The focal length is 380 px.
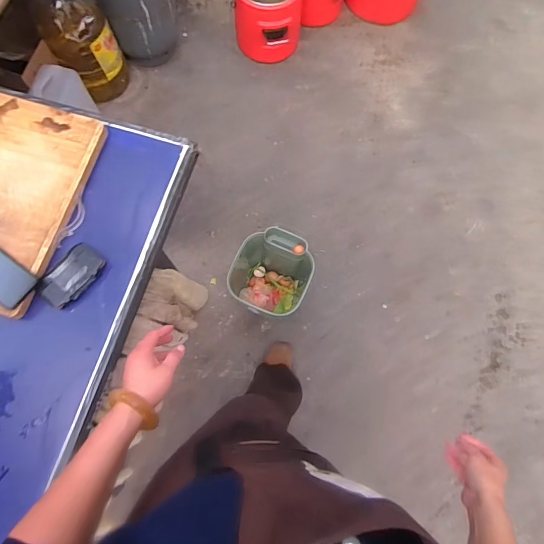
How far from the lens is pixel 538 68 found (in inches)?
75.13

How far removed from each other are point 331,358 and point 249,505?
3.930ft

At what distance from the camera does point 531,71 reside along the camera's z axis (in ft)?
6.197

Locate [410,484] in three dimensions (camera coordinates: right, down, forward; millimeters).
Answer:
(493, 753, 1363)

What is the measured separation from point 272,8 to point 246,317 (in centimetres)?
129.0

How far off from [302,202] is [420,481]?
1147 mm

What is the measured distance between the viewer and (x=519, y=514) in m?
1.365

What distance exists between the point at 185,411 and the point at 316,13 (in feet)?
6.078

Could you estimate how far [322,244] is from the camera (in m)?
1.583

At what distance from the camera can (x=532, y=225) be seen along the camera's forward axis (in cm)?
165.9

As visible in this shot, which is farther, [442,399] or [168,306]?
[442,399]

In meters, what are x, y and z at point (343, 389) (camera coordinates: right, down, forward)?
(0.269, 0.445, 1.450)

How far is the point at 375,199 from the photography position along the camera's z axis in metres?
1.652

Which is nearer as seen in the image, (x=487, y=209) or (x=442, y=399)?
(x=442, y=399)

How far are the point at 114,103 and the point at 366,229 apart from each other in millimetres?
1225

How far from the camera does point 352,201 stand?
1652 mm

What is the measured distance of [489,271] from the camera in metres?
1.576

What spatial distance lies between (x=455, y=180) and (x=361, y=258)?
564 millimetres

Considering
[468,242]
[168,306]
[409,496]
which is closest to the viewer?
[168,306]

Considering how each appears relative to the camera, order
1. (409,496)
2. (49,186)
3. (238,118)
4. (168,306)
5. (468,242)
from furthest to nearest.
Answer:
(238,118) > (468,242) > (409,496) > (168,306) > (49,186)

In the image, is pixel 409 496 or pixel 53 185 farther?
pixel 409 496

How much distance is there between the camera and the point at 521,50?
1.975m

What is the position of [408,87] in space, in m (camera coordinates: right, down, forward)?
(0.641, -0.863, 1.795)
